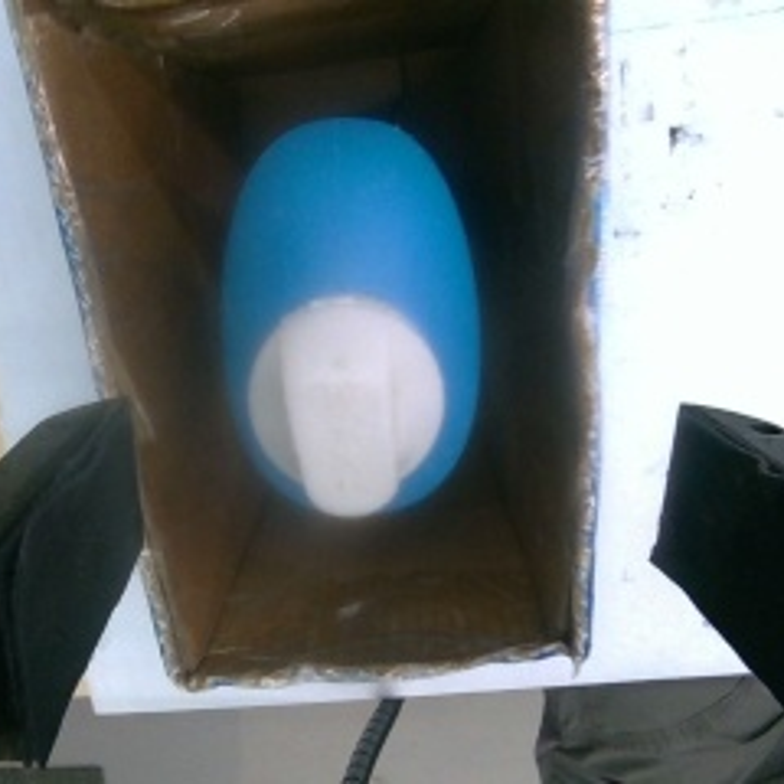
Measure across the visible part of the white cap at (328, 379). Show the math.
Real span ≈ 3.2 cm
Edge pixels: (276, 327), (415, 466)
Span in the image = √((415 - 276)² + (466 - 327)²) = 197 px
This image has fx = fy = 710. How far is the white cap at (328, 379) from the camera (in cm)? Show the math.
Distance = focal length · real span / span in the image = 710 · 3.2 / 197 = 11.5 cm
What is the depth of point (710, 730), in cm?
48.5
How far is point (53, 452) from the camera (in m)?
0.082
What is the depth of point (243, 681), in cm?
16.9
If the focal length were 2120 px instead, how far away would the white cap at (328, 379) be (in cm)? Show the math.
Distance = focal length · real span / span in the image = 2120 · 3.2 / 197 = 34.4 cm
